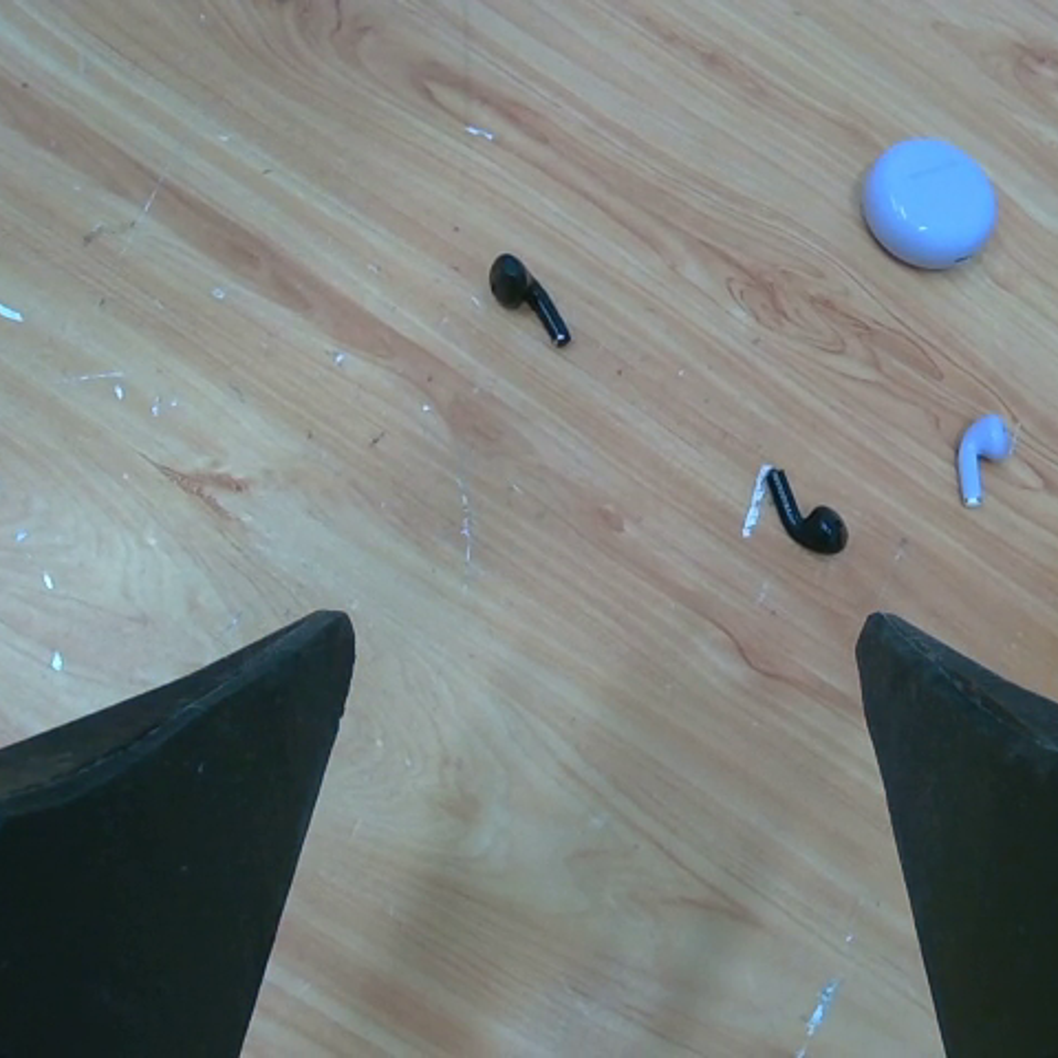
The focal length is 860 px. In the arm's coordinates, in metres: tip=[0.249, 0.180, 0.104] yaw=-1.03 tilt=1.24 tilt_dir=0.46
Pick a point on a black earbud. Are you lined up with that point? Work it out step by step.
Black earbud: at (510, 281)
Where the gripper would land if lowered vertically: (535, 714)
Gap right in the image ~ -0.016 m
Gap up in the image ~ 0.127 m
Image right, in the arm's axes = (cos(yaw), sin(yaw)) = (cos(-1.03), sin(-1.03)) = (0.515, -0.857)
Image up, in the arm's axes = (-sin(yaw), cos(yaw)) = (0.857, 0.515)
Move = gap right * image right + gap up * image up = -0.016 * (0.515, -0.857) + 0.127 * (0.857, 0.515) = (0.101, 0.079) m
New position = tip + move = (0.249, 0.180) + (0.101, 0.079) = (0.350, 0.259) m
Length of the move = sqrt(0.101**2 + 0.079**2) = 0.128 m
Lined up (within 0.02 m)? 0.128 >= 0.02, so no
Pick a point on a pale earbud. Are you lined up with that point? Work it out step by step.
Pale earbud: at (986, 439)
Where the gripper would land if lowered vertically: (535, 714)
Gap right in the image ~ 0.145 m
Gap up in the image ~ 0.094 m
Image right, in the arm's axes = (cos(yaw), sin(yaw)) = (cos(-1.03), sin(-1.03)) = (0.515, -0.857)
Image up, in the arm's axes = (-sin(yaw), cos(yaw)) = (0.857, 0.515)
Move = gap right * image right + gap up * image up = 0.145 * (0.515, -0.857) + 0.094 * (0.857, 0.515) = (0.155, -0.076) m
New position = tip + move = (0.249, 0.180) + (0.155, -0.076) = (0.404, 0.104) m
Length of the move = sqrt(0.155**2 + (-0.076)**2) = 0.173 m
Lined up (within 0.02 m)? 0.173 >= 0.02, so no
